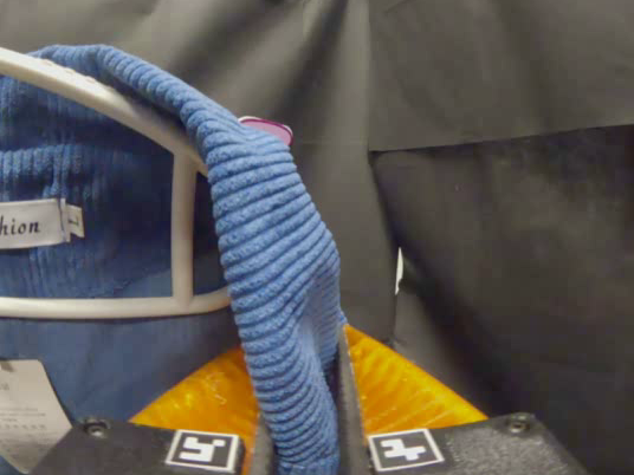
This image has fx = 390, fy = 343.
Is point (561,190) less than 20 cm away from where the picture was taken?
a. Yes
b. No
b
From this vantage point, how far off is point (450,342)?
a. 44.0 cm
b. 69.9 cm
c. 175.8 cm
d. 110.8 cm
b
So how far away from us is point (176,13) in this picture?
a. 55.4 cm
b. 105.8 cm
a
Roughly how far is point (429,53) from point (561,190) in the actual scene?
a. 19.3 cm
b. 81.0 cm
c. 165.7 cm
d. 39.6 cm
d
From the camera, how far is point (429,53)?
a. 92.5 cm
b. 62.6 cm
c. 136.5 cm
b
